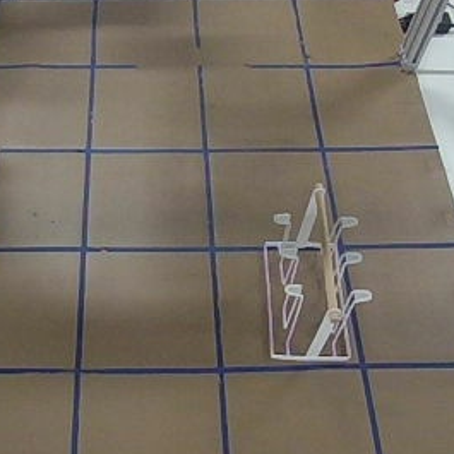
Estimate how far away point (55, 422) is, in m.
1.021
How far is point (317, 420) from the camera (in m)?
1.021
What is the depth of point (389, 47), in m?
1.443
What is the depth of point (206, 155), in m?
1.296
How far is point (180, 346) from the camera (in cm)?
108.5
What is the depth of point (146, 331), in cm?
109.9
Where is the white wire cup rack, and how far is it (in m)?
(309, 302), 1.118 m
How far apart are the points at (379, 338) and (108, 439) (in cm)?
49.3
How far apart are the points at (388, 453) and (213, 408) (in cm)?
28.0
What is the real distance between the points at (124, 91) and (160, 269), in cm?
46.2
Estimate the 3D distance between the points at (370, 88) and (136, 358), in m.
0.816
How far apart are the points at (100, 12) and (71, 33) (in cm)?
9.7
